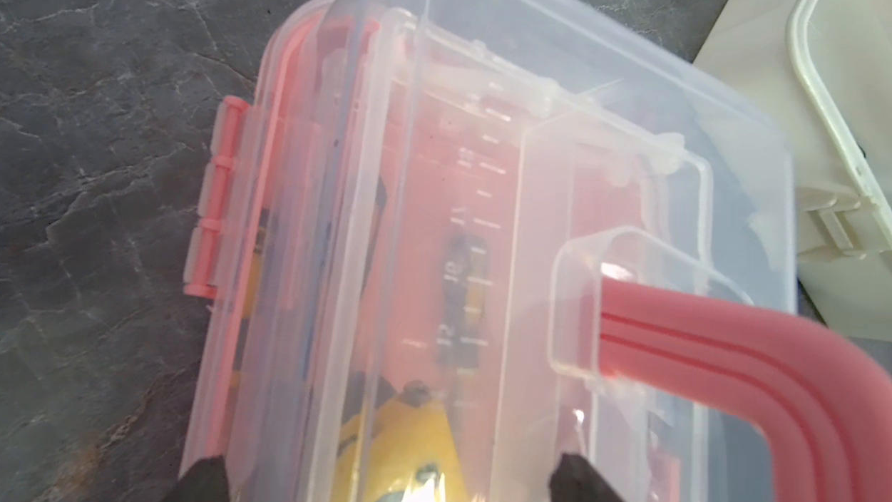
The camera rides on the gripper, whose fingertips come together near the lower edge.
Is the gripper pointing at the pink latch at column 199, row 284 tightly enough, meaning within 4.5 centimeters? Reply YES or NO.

NO

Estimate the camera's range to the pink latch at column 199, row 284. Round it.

about 17 centimeters

